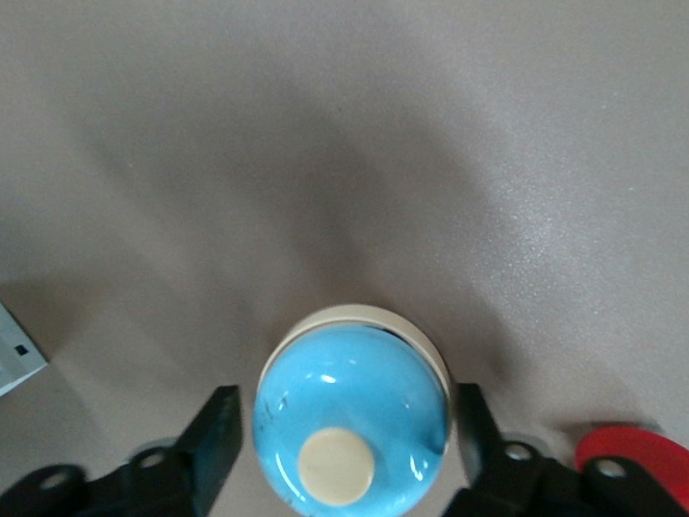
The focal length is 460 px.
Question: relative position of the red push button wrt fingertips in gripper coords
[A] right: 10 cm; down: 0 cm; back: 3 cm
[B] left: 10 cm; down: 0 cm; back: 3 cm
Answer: [A] right: 10 cm; down: 0 cm; back: 3 cm

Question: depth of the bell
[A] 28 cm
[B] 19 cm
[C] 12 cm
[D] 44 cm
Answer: [C] 12 cm

